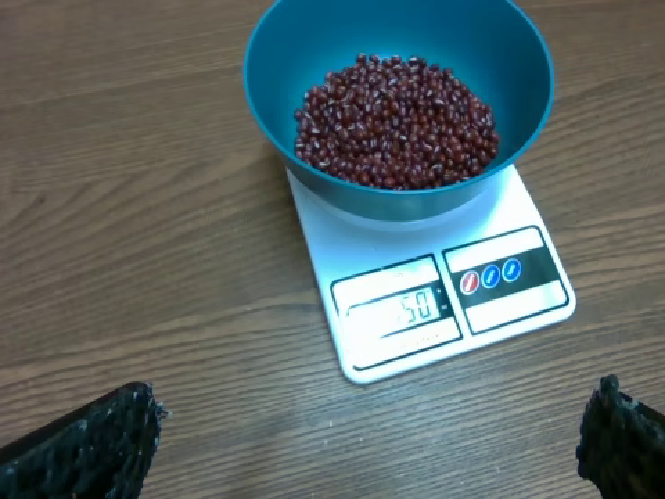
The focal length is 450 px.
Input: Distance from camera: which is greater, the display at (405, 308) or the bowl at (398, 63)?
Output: I'd go with the bowl.
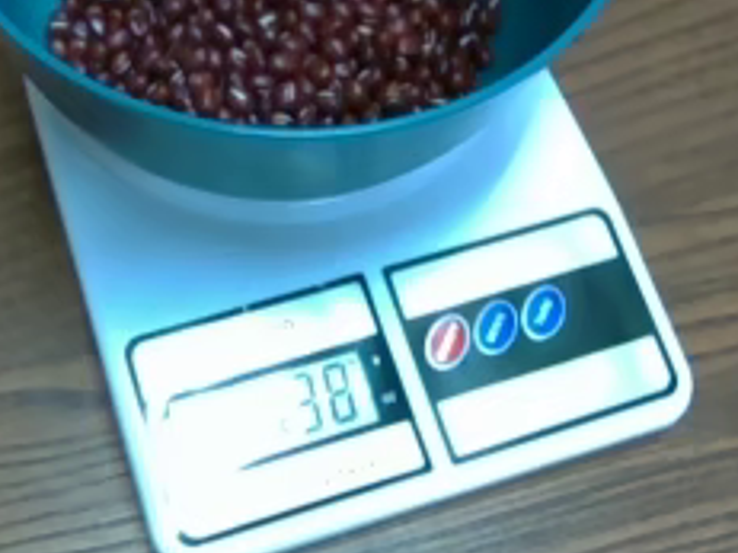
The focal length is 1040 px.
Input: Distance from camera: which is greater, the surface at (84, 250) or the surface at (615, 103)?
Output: I'd go with the surface at (615, 103).
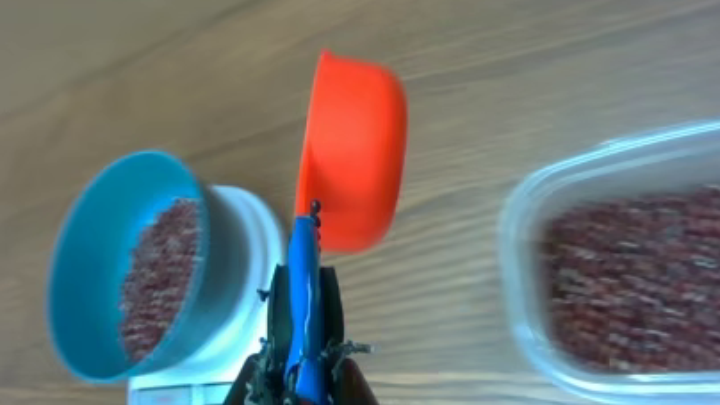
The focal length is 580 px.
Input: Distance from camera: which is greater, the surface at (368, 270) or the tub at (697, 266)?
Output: I'd go with the surface at (368, 270).
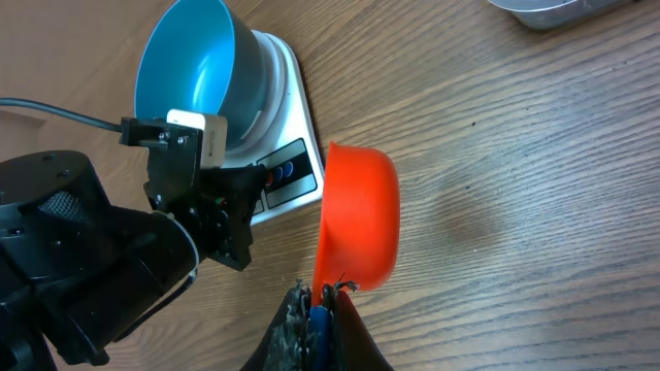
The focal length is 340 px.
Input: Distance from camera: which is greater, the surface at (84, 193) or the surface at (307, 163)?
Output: I'd go with the surface at (307, 163).
